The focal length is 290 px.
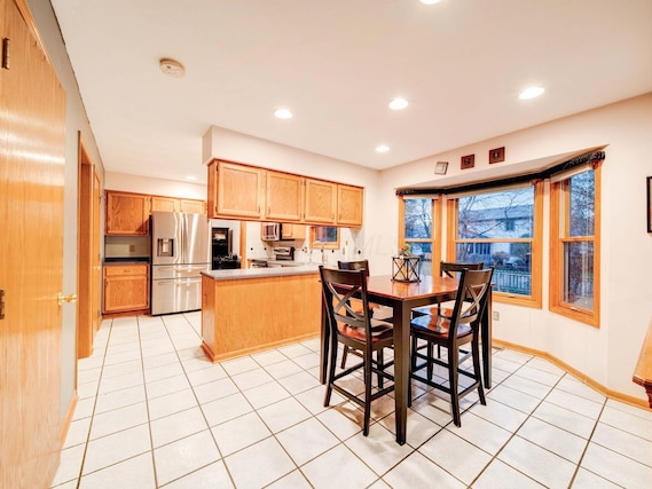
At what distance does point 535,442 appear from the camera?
1.76 metres

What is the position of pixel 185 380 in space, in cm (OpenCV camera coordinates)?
(-125, 122, 260)

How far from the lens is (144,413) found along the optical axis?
6.91ft

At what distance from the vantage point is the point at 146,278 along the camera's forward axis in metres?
5.00

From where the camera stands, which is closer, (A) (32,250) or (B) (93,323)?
(A) (32,250)

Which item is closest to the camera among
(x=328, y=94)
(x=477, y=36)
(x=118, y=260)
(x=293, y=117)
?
(x=477, y=36)

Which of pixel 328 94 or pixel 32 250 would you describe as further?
pixel 328 94

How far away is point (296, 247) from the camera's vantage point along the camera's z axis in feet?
18.0

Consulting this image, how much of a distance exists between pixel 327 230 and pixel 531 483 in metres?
3.95

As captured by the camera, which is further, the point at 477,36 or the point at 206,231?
the point at 206,231

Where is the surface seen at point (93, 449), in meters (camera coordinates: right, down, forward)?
(-1.39, 1.23, 1.76)

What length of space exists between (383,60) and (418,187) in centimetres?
252

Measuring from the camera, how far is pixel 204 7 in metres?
1.52

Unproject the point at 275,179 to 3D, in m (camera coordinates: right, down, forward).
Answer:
(-0.61, -0.81, 3.57)

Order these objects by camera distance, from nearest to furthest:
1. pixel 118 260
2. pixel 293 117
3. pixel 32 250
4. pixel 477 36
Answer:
pixel 32 250, pixel 477 36, pixel 293 117, pixel 118 260

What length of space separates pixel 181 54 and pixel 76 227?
1.47 meters

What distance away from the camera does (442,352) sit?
325 centimetres

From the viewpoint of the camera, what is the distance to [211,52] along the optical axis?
1887 millimetres

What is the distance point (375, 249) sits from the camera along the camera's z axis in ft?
15.1

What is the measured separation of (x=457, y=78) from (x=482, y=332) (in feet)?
6.61

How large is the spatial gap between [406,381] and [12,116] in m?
2.20

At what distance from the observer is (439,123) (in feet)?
9.24

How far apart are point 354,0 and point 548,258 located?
321 centimetres
